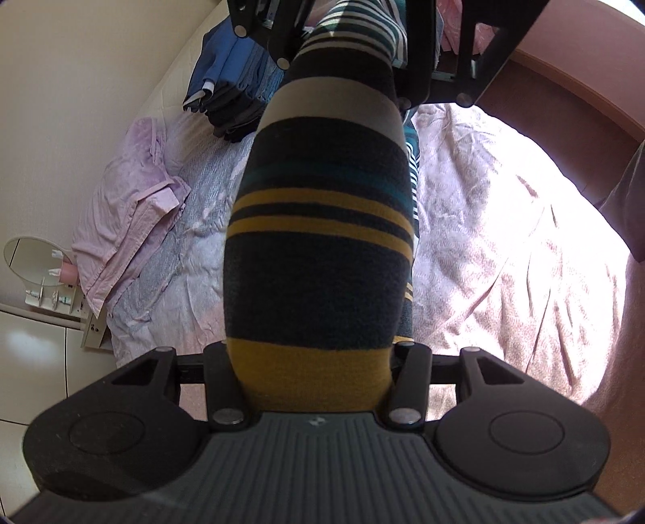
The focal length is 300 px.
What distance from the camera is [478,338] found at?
32.1cm

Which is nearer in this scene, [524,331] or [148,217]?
[524,331]

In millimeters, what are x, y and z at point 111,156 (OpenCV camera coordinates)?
(-1074, -550, 1227)

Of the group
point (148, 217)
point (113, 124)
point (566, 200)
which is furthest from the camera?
point (113, 124)

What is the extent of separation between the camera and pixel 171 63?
1057 mm

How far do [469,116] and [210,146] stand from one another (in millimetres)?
829

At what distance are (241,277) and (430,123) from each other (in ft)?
1.549

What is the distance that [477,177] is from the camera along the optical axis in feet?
1.191

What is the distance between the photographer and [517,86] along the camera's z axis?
0.897 metres

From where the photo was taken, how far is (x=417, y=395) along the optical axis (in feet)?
0.227

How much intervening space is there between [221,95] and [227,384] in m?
0.804

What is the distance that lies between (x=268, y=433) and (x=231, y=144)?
95.0cm

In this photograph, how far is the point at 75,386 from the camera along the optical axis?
147.2cm

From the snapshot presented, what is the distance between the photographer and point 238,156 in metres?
0.791

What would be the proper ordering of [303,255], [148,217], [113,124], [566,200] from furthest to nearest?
[113,124]
[148,217]
[566,200]
[303,255]

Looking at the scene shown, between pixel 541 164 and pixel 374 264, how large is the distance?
390 millimetres

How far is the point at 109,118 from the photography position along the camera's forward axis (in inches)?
43.19

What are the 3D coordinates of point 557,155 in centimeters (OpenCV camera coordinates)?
(86.8, -38.6, 78.3)

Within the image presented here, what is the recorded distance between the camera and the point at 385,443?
5.3 centimetres

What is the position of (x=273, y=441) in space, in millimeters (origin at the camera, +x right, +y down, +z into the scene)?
(-9, 37, 54)

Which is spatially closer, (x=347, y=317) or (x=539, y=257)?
(x=347, y=317)

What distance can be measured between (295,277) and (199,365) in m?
0.048

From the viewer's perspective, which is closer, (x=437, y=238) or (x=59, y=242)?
(x=437, y=238)
